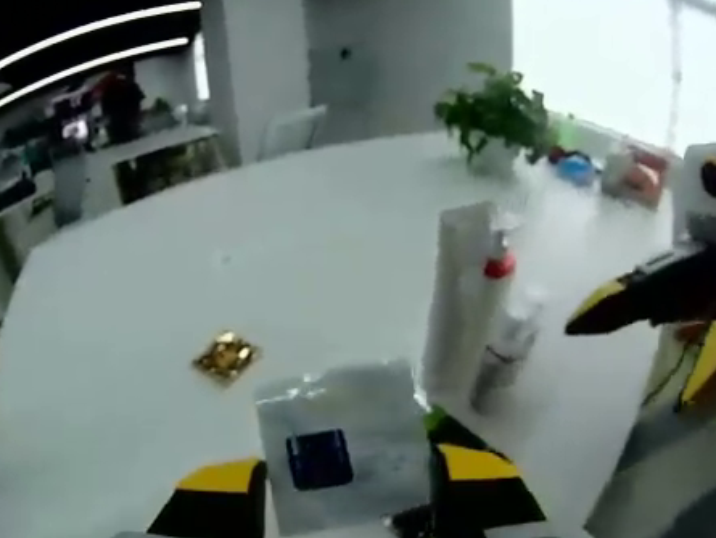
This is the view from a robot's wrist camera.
| camera range to the potted plant near <497, 113> | 33.0 inches. |
| the white table near <292, 234> distance to camera | 24.3 inches. |
| depth reading for the red collar near <504, 263> | 11.1 inches. |
| lens-to-point <534, 50> distance | 71.0 inches. |
| Distance (the white tube near <457, 298>, the potted plant near <497, 113>) | 31.6 inches. |
| estimated 3D distance, the white table near <292, 234> to point <296, 475> | 21.2 inches. |
| distance from camera to the gold sachet near <224, 356> | 14.2 inches. |
